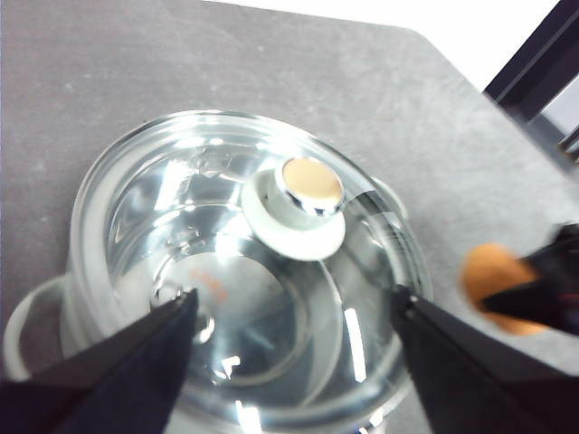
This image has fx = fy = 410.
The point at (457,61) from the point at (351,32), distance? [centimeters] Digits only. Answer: 54.3
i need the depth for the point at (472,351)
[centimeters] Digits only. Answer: 8.8
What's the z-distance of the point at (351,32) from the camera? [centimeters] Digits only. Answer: 90.1
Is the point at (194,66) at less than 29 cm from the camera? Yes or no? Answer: No.
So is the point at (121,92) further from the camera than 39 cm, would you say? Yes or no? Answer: Yes.
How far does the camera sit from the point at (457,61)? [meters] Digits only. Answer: 1.281
